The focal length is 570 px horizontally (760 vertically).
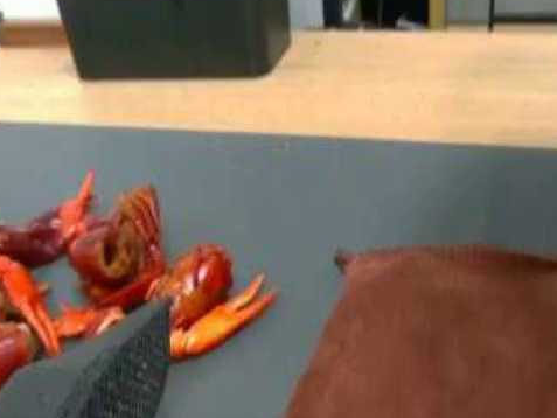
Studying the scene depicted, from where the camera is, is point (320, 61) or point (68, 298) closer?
point (68, 298)

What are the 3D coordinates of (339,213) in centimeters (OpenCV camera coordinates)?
(4.4, 0.3, 40.0)

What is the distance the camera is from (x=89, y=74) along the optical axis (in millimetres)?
697

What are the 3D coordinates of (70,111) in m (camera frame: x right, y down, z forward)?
(-0.208, -0.072, 0.629)

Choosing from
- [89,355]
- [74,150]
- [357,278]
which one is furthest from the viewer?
[74,150]

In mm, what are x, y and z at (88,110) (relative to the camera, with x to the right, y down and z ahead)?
(-191, -73, 628)

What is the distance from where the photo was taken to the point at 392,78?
58.5cm

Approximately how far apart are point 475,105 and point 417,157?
100mm

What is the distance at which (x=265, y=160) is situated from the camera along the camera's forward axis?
0.477 meters

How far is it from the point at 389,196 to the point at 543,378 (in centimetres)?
18.8

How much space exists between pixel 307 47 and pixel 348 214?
0.336m

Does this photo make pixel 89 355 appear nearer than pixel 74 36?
Yes

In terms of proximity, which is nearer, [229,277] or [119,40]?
[229,277]

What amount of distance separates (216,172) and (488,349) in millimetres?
274

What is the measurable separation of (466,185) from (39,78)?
537mm

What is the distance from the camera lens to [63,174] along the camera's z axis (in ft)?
1.678

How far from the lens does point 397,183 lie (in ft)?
1.376

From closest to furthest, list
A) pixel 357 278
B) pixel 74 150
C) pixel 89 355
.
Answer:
pixel 89 355 < pixel 357 278 < pixel 74 150

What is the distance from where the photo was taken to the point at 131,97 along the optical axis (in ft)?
2.091

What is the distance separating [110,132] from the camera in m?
0.566

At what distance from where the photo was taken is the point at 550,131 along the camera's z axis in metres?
0.449

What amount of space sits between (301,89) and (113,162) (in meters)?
0.192

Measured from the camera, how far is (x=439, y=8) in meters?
2.385
